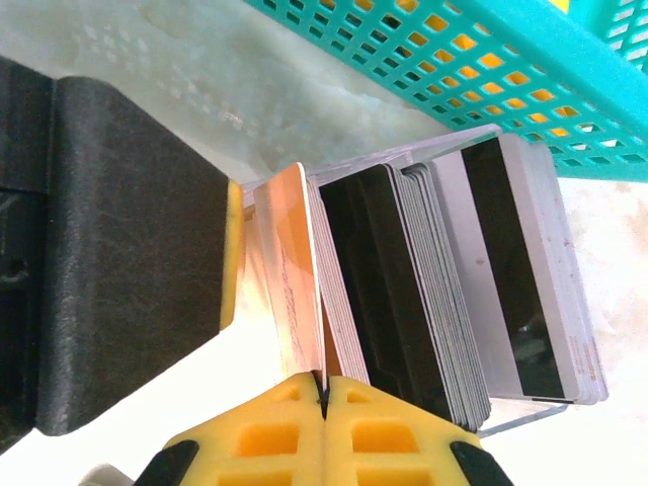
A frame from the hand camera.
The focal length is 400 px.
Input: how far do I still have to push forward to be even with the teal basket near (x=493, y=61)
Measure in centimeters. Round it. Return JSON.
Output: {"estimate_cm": 7}
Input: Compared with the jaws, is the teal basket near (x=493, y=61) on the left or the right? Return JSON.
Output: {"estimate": "right"}
